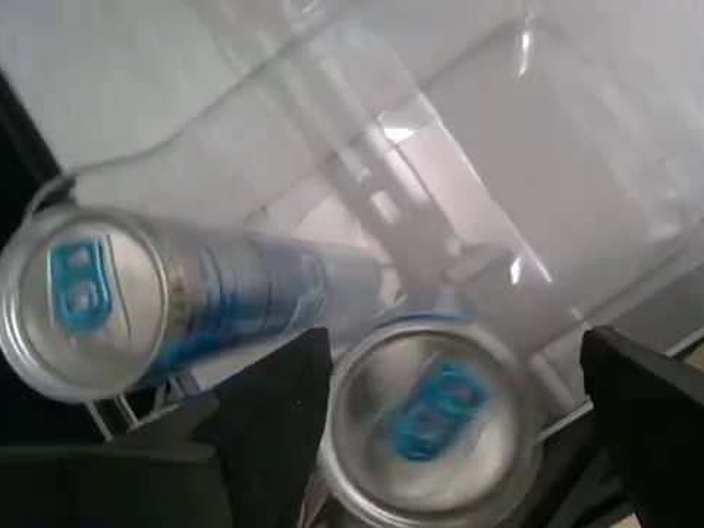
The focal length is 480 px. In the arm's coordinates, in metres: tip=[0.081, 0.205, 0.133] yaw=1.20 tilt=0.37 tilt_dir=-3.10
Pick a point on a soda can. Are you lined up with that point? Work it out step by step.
Soda can: at (132, 292)
Going straight down, the gripper lands at: (477, 294)
Error right in the picture ≈ -0.083 m
Error up in the picture ≈ 0.011 m
Picture right, in the arm's axes = (cos(yaw), sin(yaw)) = (cos(1.20), sin(1.20)) = (0.362, 0.932)
Picture up, in the arm's axes = (-sin(yaw), cos(yaw)) = (-0.932, 0.362)
Move = error right × picture right + error up × picture up = -0.083 × (0.362, 0.932) + 0.011 × (-0.932, 0.362) = (-0.040, -0.073) m
New position = tip + move = (0.081, 0.205) + (-0.040, -0.073) = (0.041, 0.132) m
Distance to move = √((-0.040)² + (-0.073)²) = 0.083 m
Lined up (within 0.02 m)? 0.083 ≥ 0.02, so no
